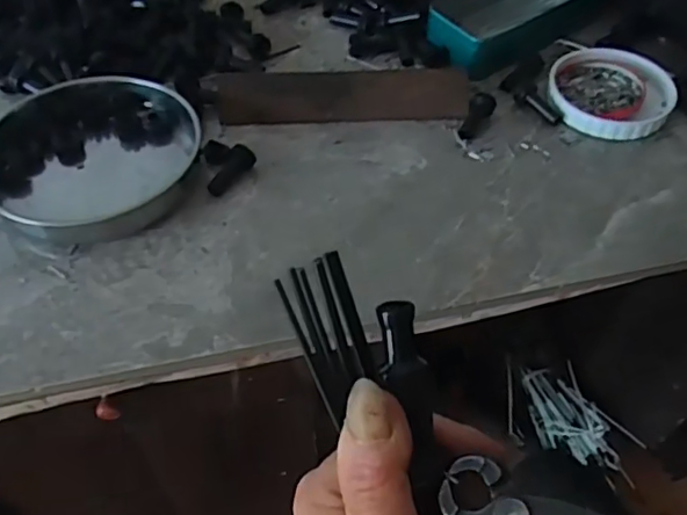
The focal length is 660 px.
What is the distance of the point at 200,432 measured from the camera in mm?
603

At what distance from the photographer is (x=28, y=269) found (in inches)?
15.95

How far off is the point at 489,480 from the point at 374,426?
0.05m

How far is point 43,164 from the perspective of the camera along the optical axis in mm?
473

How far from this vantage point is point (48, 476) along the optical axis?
1.917 feet

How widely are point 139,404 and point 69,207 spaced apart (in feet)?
0.69

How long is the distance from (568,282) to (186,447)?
0.38m

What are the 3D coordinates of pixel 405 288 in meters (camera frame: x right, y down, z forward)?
(0.037, 0.018, 0.397)

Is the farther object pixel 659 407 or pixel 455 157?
pixel 659 407

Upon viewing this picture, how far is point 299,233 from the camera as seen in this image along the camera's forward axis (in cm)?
42.0

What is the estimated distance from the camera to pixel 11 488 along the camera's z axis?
581 millimetres

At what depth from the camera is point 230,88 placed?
484mm

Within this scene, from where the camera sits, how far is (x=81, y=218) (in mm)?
427

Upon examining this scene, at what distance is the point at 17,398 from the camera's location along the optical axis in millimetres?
357

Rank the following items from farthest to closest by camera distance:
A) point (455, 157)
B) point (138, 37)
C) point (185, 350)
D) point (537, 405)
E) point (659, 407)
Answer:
1. point (537, 405)
2. point (659, 407)
3. point (138, 37)
4. point (455, 157)
5. point (185, 350)

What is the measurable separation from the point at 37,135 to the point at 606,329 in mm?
847

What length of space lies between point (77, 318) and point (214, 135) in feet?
0.57

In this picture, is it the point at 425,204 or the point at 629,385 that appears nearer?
the point at 425,204

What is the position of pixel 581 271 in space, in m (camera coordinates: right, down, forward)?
(0.146, 0.009, 0.405)

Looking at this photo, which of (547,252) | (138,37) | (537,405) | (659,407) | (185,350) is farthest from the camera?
(537,405)

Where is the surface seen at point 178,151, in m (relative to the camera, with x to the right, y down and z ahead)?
(-0.118, -0.076, 0.471)

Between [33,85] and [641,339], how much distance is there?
0.83 m
